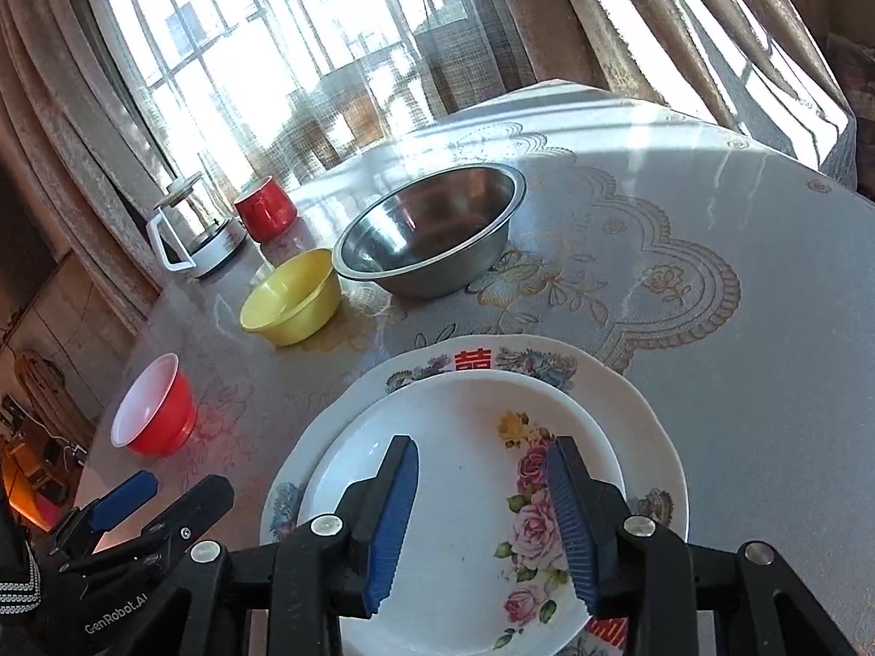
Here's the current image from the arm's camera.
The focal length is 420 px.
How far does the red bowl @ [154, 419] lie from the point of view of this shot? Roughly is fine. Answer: 27 cm
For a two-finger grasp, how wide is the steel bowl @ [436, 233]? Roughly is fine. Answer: 15 cm
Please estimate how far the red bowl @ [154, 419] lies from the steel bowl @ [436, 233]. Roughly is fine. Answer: 31 cm
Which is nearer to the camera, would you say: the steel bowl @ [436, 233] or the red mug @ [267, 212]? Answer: the steel bowl
